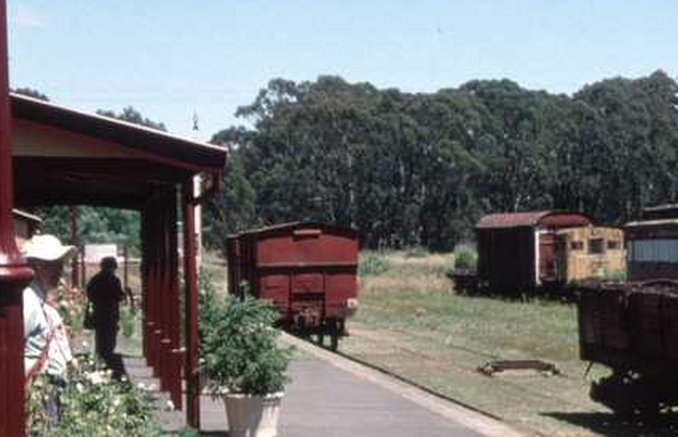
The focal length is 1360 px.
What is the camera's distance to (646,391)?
53.5 ft

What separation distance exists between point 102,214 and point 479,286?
18683 mm

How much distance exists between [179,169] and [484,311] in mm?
31153

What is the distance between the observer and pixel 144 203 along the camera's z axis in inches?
770

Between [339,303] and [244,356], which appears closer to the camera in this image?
[244,356]

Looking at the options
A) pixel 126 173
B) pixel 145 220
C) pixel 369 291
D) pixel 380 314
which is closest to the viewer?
pixel 126 173

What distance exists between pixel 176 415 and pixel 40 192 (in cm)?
475

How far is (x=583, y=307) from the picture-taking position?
60.0 feet

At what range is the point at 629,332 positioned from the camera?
53.6 feet

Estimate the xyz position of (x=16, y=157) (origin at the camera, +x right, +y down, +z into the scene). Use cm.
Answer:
(-280, -53, 1213)

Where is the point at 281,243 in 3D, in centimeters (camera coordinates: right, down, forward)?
(-133, 58, 3195)

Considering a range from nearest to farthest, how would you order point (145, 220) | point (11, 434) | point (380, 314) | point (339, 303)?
point (11, 434)
point (145, 220)
point (339, 303)
point (380, 314)

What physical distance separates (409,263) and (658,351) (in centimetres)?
5940

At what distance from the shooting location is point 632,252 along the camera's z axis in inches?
1503

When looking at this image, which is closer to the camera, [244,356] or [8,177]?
[8,177]

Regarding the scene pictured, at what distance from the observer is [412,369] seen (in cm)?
2454

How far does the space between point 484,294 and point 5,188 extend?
50.1m

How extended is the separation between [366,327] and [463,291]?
18419 millimetres

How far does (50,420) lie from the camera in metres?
6.17

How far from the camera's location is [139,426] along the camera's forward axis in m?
6.87

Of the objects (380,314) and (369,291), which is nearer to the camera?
(380,314)

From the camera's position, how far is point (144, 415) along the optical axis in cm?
738

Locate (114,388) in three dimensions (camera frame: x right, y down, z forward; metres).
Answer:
(-1.11, 0.84, 6.79)
